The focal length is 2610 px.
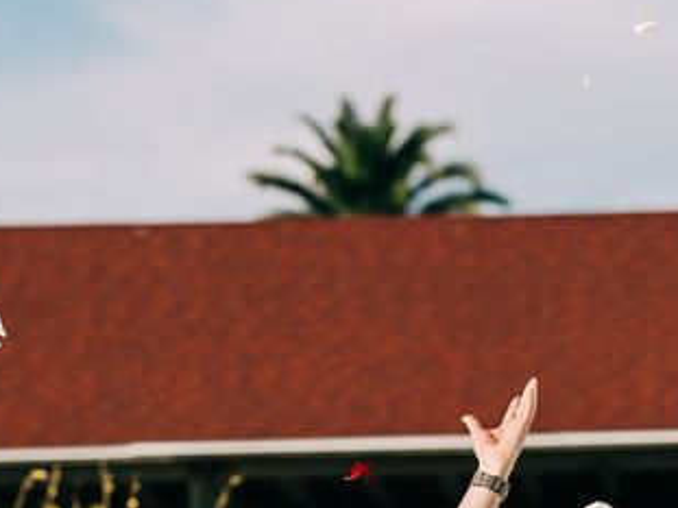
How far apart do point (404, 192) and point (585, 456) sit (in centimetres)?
2687

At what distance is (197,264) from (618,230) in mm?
3887

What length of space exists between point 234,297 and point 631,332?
3.59 metres

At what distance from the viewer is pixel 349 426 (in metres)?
19.3

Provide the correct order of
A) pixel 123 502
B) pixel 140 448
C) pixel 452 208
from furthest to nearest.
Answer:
1. pixel 452 208
2. pixel 123 502
3. pixel 140 448

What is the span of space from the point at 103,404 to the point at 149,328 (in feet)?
6.04

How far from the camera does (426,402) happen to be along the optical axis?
20.0 metres

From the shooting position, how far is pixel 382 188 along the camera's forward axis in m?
45.5

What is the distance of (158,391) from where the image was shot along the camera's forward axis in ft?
68.2

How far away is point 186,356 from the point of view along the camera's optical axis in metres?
21.6

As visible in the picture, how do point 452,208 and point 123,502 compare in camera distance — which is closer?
point 123,502

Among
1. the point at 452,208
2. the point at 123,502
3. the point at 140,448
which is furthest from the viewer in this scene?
the point at 452,208

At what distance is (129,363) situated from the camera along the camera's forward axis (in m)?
21.5

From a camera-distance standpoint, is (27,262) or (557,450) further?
(27,262)

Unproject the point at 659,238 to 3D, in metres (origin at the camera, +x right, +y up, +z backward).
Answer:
(2.90, 0.14, -23.86)

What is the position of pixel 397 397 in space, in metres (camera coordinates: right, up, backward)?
(0.45, -1.10, -20.10)

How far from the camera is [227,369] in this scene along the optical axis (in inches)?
834

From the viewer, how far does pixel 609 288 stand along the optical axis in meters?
22.7

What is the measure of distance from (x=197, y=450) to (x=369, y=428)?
1.92 m

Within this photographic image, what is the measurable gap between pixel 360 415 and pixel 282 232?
5031 mm

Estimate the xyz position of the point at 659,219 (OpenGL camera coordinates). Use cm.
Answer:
(296, 32, -2428)

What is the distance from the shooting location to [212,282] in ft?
76.3

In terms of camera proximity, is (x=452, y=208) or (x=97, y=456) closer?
(x=97, y=456)
